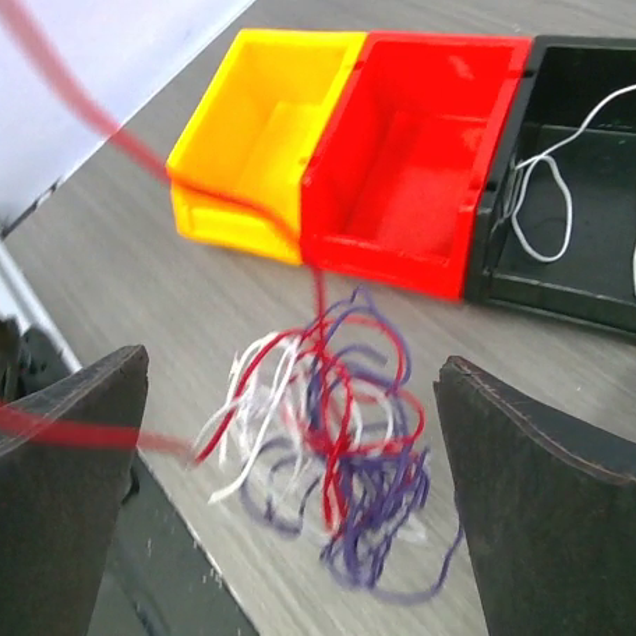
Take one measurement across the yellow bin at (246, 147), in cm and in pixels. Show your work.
Real size ≈ 18.4 cm
Edge pixels: (224, 245), (286, 31)
Apparent size = sqrt((286 - 224)^2 + (245 - 31)^2) = 223 px
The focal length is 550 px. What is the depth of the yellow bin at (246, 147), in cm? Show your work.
Depth = focal length * real size / apparent size = 550 * 18.4 / 223 = 45.4 cm
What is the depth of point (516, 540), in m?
0.097
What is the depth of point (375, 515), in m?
0.324
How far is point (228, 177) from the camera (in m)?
0.481
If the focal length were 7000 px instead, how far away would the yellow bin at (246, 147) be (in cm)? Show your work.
Depth = focal length * real size / apparent size = 7000 * 18.4 / 223 = 577.6 cm
